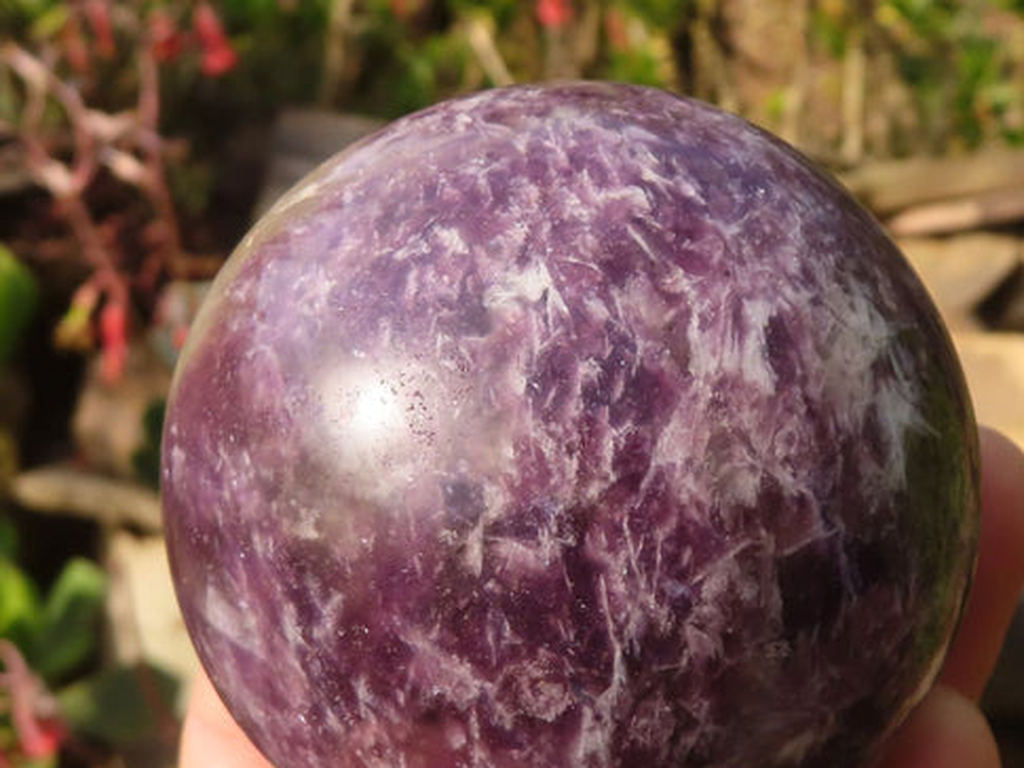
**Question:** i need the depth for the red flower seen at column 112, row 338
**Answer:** About 45.0 centimeters.

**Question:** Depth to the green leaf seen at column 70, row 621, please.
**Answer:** About 41.8 centimeters.

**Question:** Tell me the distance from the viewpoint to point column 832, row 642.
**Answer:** About 28.5 centimeters.

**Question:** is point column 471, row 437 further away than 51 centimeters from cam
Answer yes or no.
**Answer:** No.

